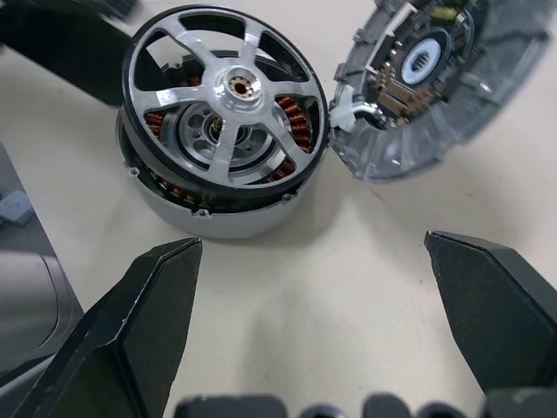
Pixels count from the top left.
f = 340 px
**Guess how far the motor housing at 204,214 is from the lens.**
13.9 cm.

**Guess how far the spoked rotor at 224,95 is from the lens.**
13.3 cm.

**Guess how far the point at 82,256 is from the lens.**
15.7 cm.

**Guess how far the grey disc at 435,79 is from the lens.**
11.8 cm.

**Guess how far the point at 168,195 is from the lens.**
13.9 cm.

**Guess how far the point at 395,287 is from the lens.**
15.7 cm.

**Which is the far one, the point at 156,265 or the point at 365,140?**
the point at 365,140

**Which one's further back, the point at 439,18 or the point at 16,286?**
the point at 16,286

